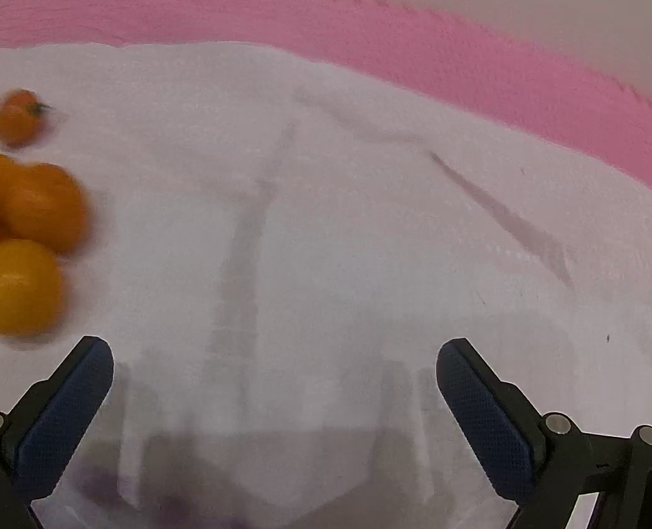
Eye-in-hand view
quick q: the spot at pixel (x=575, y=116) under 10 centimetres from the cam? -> no
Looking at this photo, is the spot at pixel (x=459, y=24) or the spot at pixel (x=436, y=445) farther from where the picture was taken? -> The spot at pixel (x=459, y=24) is deeper.
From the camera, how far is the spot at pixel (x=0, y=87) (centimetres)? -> The spot at pixel (x=0, y=87) sits about 18.5 centimetres away.
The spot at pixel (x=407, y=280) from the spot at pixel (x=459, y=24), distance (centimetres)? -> approx 28.5 centimetres
